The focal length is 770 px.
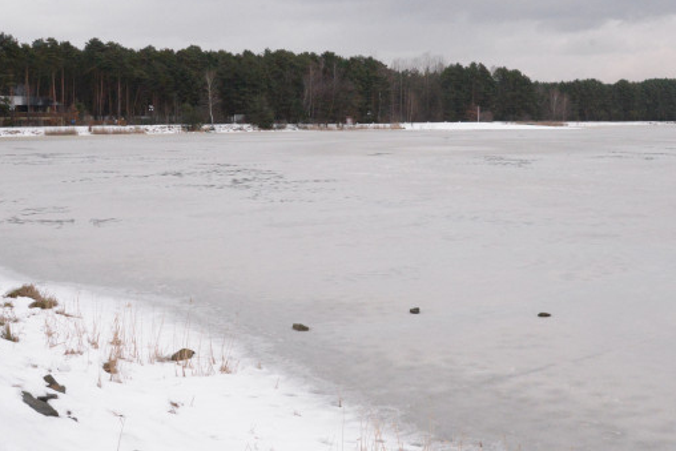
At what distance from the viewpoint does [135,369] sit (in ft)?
25.7

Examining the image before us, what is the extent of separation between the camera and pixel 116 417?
616 cm

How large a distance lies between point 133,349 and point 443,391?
11.0ft

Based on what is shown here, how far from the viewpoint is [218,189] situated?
1009 inches

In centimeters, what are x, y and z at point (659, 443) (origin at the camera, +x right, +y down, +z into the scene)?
(255, 173, 602)

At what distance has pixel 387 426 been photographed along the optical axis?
6.51m

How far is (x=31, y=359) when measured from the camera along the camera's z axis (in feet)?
25.0

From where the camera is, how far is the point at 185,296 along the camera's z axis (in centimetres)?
1119

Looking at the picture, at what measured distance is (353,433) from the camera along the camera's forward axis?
6383mm

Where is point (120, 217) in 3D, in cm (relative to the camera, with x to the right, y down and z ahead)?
(-524, -22, 1918)

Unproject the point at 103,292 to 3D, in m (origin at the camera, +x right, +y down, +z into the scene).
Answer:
(-3.35, 0.94, 11.46)

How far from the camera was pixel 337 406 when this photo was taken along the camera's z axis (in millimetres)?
6965

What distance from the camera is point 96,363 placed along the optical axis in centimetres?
771

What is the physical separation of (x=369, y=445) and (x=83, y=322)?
15.3 feet

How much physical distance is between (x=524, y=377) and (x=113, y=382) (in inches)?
153
